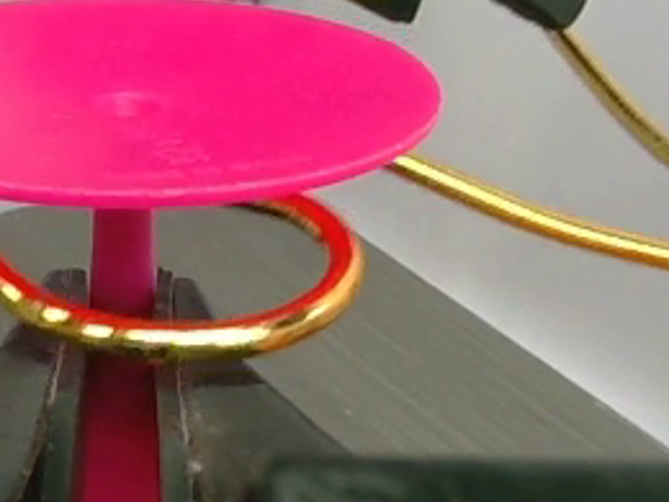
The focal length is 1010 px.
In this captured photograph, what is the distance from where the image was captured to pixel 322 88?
12.2 centimetres

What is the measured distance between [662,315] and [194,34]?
1.902ft

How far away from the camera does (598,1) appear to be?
2.133ft

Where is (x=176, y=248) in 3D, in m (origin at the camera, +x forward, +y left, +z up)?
(0.716, 0.113, 0.002)

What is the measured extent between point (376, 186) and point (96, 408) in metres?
0.698

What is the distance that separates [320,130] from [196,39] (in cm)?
3.6

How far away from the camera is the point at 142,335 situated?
0.103 metres

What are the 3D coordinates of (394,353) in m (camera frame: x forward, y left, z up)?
(0.676, -0.036, -0.065)

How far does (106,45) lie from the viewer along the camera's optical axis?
13.3cm

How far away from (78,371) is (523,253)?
0.643 meters

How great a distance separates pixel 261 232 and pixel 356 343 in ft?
0.437

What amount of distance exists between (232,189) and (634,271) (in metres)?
0.613

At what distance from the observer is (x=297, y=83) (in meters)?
0.124

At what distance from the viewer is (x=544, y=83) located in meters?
0.689

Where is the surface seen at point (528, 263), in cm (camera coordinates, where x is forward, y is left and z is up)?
(72.7, -12.8, -0.7)

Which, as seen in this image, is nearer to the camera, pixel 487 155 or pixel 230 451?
pixel 230 451

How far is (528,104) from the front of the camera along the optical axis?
70.0cm

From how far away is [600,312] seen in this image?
2.297 ft

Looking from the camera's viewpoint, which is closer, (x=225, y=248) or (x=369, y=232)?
(x=225, y=248)

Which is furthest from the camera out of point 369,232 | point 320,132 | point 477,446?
point 369,232

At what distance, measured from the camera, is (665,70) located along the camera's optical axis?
635 mm

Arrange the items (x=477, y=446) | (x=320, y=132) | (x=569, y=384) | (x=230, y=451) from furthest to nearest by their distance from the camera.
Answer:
(x=569, y=384)
(x=477, y=446)
(x=320, y=132)
(x=230, y=451)

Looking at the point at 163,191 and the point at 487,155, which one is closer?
the point at 163,191
